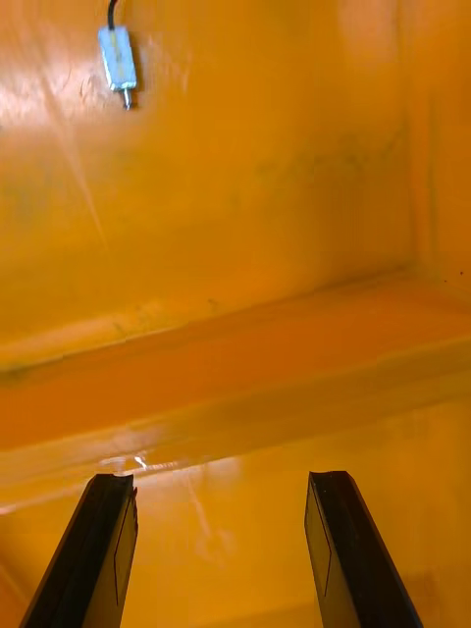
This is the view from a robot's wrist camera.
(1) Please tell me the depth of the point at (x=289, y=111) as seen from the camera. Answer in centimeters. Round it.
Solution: approx. 17 cm
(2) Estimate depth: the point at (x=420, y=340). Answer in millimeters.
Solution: approx. 149 mm
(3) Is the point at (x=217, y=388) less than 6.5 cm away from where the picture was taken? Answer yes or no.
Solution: no
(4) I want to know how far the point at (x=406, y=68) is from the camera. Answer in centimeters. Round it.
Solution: approx. 17 cm
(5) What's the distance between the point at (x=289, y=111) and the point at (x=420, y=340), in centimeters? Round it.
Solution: approx. 11 cm
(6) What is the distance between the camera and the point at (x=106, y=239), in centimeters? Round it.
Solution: approx. 19 cm
